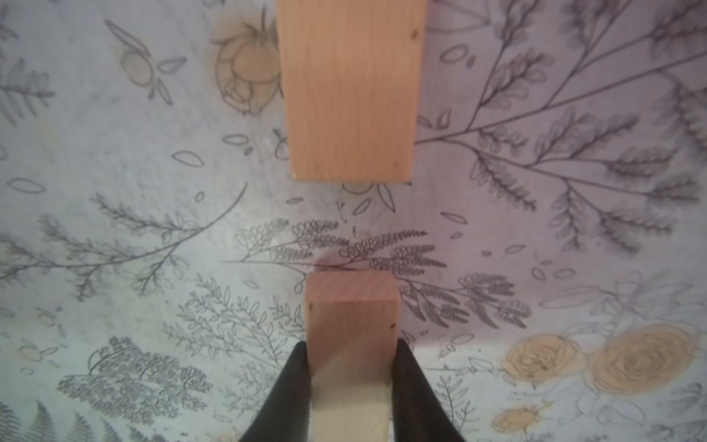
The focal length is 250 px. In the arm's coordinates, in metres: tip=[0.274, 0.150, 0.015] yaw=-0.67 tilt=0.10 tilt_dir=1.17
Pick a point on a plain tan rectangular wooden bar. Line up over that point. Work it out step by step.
Plain tan rectangular wooden bar: pixel (352, 315)
Going straight down, the gripper lands at: (350, 358)
Error right in the picture ≈ 0.001 m
Error up in the picture ≈ 0.028 m
Picture right, in the arm's axes = (cos(yaw), sin(yaw)) = (cos(-0.67), sin(-0.67)) = (0.784, -0.621)
Picture up, in the arm's axes = (-sin(yaw), cos(yaw)) = (0.621, 0.784)
Move = error right · picture right + error up · picture up = 0.001 · (0.784, -0.621) + 0.028 · (0.621, 0.784) = (0.018, 0.021) m
Target = tip + move = (0.274, 0.150) + (0.018, 0.021) = (0.292, 0.171) m
Distance to move = √(0.018² + 0.021²) = 0.028 m
Lined up before the move (within 0.02 m)? 0.028 ≥ 0.02, so no
